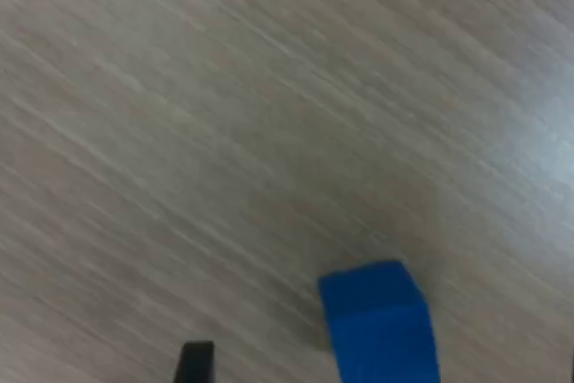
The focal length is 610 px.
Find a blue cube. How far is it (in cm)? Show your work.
Position in the image: (379, 322)
Opposite edges: (332, 340), (428, 317)
Size in the image = √((428 - 332)² + (340 - 317)²) = 99 px
Real size ≈ 2.5 cm
Distance = focal length × real size / size in the image = 610 × 2.5 / 99 = 15.4 cm
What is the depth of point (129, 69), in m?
0.165
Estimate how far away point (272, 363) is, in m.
0.184
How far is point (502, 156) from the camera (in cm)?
17.5
